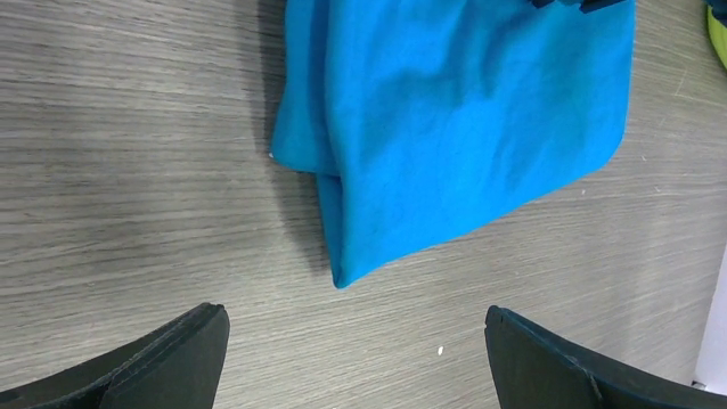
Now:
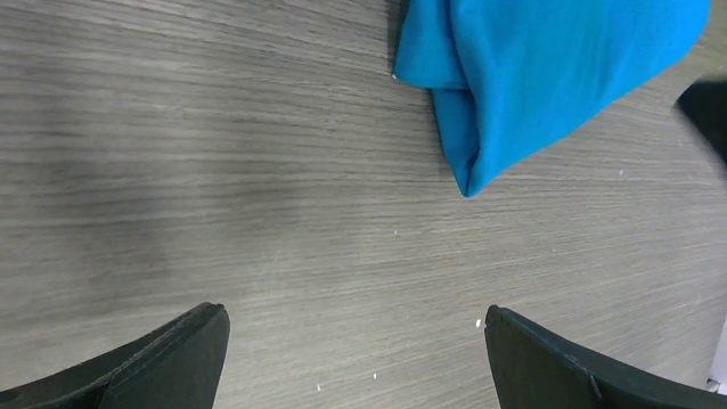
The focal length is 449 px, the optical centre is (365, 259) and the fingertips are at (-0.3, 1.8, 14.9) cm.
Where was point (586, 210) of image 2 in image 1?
[548, 231]
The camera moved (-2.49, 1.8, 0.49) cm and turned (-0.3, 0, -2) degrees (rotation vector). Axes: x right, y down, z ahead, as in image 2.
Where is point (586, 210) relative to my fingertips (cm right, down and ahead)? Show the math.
In image 1: (548, 231)
Lens distortion: small
With the camera's turn undone = (548, 231) rotated by (0.3, 0, 2) degrees = (549, 235)
Disparity in x = 549 - 586 = -37 px
Pixels from centre = 549 - 365 = 184 px
Depth = (focal length · move right - pixels from centre · move ahead) / disparity = (449 · (-2.49) - 184 · 0.49) / (-37) = (-1118.01 - 90.16) / (-37) = -1208.17 / (-37) = 32.7 cm
Right of the camera ≈ 16.2 cm
Down from the camera ≈ -3.7 cm
Offset = (right, down, depth) - fingertips = (16.2, -3.7, 32.7) - (-0.3, 1.8, 14.9) = (16.5, -5.5, 17.8) cm
Between the fingers? no
